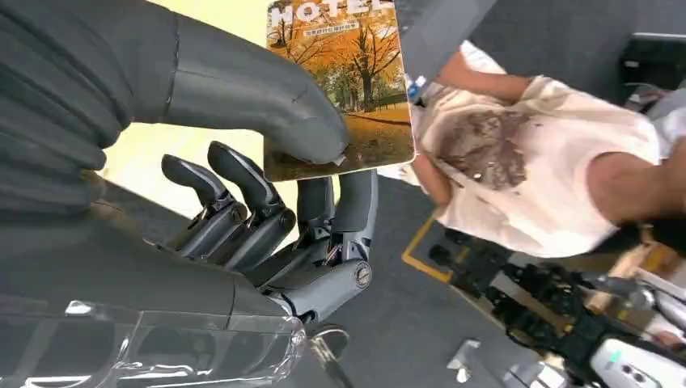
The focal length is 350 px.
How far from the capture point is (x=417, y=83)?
59.7 centimetres

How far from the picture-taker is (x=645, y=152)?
711 millimetres

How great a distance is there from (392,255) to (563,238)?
4.004ft

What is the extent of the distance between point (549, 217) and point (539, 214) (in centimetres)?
1.9

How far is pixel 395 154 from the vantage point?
121mm

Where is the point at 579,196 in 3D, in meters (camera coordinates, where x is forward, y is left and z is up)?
(0.734, -0.499, 0.001)

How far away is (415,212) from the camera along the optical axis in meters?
1.891

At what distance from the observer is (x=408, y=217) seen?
187.9 cm

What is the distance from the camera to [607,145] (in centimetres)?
72.5

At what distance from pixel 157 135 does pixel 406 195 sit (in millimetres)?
1473

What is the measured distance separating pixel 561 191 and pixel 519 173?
92mm

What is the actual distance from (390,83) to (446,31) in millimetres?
535

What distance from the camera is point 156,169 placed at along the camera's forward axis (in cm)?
44.7

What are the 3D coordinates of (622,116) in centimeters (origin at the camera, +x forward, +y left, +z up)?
(74.4, -60.0, 17.2)

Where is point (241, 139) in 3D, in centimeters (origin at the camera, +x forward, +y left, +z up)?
(48.1, 14.0, 7.9)

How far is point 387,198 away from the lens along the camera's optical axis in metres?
1.726

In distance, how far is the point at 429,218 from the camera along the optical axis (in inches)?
77.90
